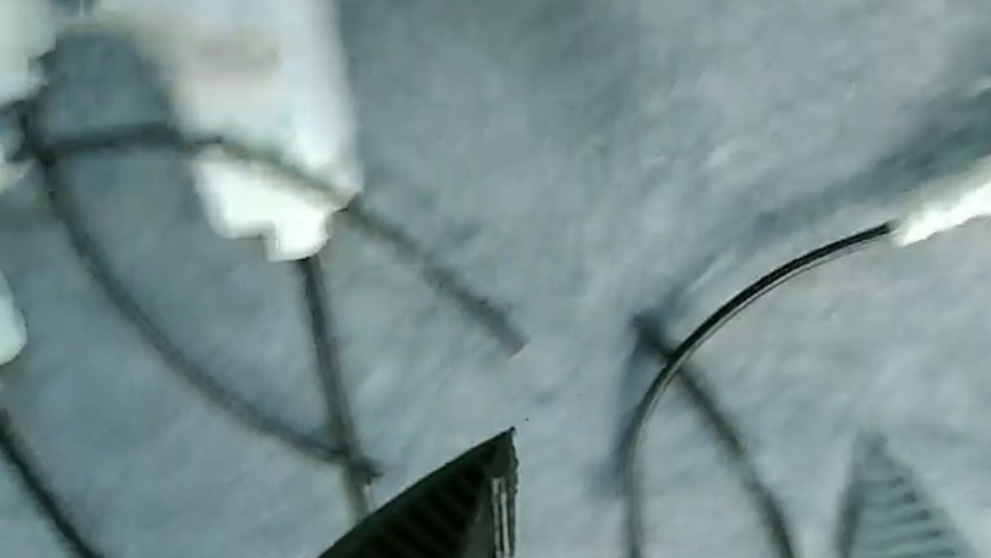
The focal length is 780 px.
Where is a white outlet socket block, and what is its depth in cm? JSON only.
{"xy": [246, 47], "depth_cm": 20.4}
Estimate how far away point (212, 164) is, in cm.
21.3
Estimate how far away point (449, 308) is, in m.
0.21
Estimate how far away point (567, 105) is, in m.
0.20
